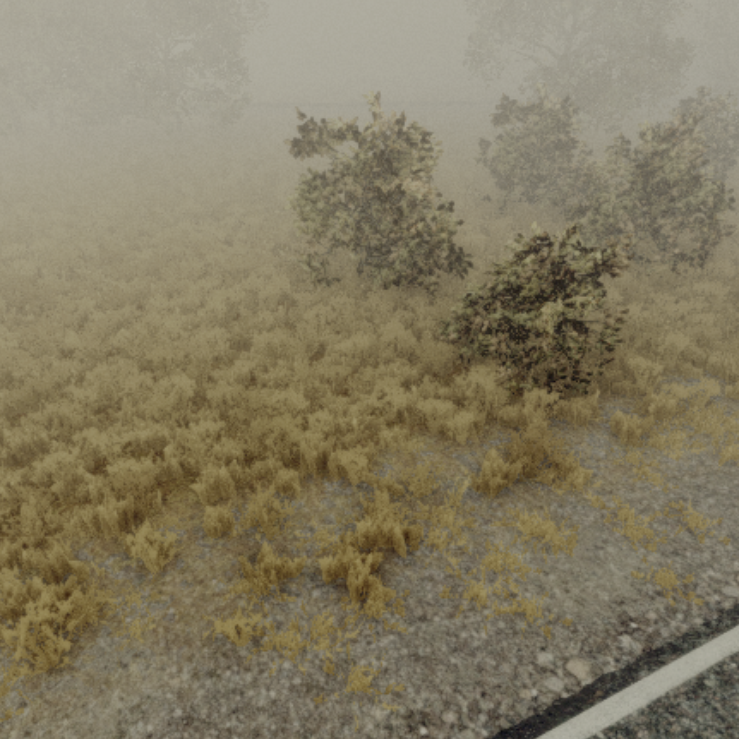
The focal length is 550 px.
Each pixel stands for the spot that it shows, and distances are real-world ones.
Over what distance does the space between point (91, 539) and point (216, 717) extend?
2648 mm

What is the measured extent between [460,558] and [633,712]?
1965 millimetres

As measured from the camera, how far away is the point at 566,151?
55.7ft

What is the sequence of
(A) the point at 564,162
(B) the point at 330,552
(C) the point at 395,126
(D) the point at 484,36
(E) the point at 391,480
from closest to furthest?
(B) the point at 330,552 < (E) the point at 391,480 < (C) the point at 395,126 < (A) the point at 564,162 < (D) the point at 484,36

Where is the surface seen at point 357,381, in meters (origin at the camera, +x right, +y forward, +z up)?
(-0.23, 8.56, -0.20)

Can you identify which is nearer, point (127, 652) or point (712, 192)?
point (127, 652)

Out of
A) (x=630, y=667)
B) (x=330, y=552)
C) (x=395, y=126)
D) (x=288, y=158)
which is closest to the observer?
(x=630, y=667)

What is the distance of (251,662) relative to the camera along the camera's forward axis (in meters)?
4.68

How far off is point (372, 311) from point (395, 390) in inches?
128

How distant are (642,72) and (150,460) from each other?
99.9 ft

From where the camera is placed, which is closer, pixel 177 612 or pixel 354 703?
pixel 354 703

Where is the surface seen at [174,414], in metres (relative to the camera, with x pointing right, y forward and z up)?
(-2.81, 7.57, -0.64)

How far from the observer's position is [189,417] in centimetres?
774

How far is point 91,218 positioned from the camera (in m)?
16.3

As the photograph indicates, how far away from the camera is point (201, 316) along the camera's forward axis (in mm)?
10268

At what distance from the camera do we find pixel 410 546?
19.7 feet

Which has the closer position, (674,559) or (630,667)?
(630,667)

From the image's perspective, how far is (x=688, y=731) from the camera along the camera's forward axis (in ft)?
14.4

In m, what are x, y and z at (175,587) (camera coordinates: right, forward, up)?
(-1.96, 5.28, -2.20)

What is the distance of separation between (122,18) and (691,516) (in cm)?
3381

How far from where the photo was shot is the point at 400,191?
390 inches

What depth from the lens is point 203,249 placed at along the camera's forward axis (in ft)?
43.2
